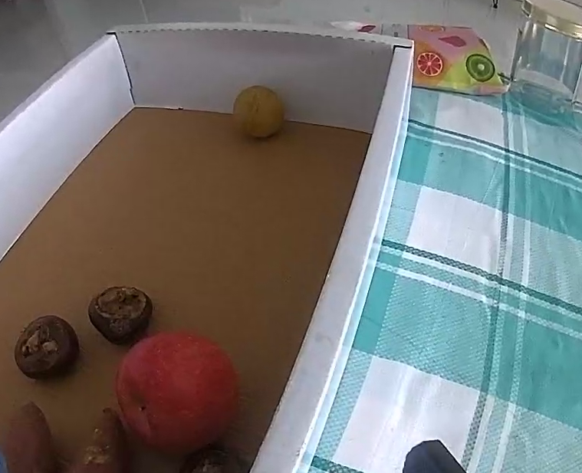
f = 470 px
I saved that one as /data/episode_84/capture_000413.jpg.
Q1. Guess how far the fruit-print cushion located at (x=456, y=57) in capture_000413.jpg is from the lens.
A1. 0.509 m

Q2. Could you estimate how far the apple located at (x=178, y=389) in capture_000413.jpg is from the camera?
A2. 0.214 m

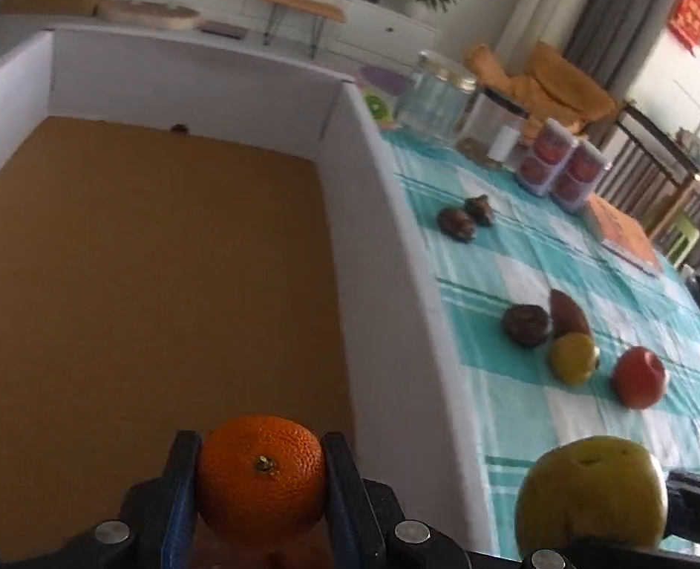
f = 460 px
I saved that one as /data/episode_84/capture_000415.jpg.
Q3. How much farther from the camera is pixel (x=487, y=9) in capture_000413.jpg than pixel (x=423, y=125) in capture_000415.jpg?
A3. 1.441 m

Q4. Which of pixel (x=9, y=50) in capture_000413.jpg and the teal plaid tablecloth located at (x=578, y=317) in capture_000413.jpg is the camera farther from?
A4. Pixel (x=9, y=50) in capture_000413.jpg

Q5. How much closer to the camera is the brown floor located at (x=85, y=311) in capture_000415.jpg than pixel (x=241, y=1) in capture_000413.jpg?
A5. 1.911 m

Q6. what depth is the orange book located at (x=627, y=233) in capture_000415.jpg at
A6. 0.761 m

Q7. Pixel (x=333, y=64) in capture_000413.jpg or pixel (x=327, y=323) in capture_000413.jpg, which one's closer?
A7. Pixel (x=327, y=323) in capture_000413.jpg

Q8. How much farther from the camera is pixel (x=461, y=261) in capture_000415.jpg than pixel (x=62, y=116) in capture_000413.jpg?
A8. 0.075 m

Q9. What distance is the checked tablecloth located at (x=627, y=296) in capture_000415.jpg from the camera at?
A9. 0.621 m

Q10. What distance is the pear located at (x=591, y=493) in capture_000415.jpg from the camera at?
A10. 0.101 m

